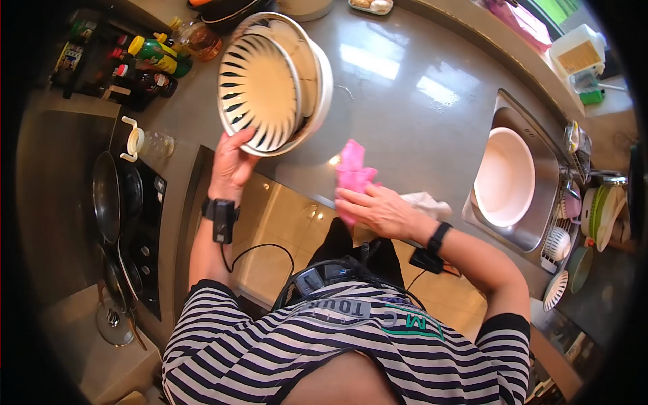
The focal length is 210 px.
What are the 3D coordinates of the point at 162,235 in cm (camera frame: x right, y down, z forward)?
(-55.6, 13.7, 51.4)

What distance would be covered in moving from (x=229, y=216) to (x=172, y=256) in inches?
18.44

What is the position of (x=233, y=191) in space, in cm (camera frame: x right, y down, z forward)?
(-16.0, -0.4, 32.1)

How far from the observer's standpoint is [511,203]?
53.4 cm

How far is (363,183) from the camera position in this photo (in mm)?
403

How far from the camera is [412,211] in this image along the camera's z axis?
1.191ft

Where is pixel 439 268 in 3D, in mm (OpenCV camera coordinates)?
(207, 141, 334)

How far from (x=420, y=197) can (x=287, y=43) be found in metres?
0.37

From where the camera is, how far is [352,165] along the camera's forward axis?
0.42 metres

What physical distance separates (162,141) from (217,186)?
1.075ft

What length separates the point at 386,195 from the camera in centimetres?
38.3

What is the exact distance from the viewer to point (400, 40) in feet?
1.89

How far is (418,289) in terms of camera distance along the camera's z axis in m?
1.28

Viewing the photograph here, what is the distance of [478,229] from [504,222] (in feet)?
0.62

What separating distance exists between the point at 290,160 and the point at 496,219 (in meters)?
0.63

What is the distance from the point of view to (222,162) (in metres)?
0.29

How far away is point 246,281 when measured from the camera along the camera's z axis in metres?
1.36
